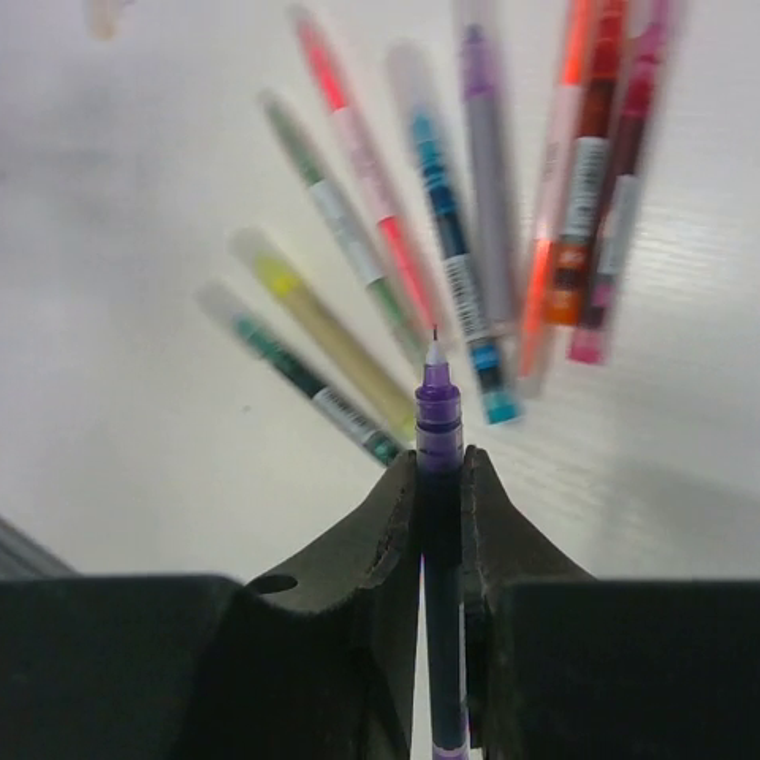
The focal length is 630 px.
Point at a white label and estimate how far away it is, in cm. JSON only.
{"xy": [331, 205], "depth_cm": 24.2}
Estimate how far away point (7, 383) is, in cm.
37.9
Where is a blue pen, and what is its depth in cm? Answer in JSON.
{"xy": [406, 64], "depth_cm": 23.0}
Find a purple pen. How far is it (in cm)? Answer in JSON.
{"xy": [437, 423], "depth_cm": 13.4}
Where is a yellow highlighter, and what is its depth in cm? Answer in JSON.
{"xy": [250, 244], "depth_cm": 27.3}
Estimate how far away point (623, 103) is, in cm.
18.9
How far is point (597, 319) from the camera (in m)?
0.20
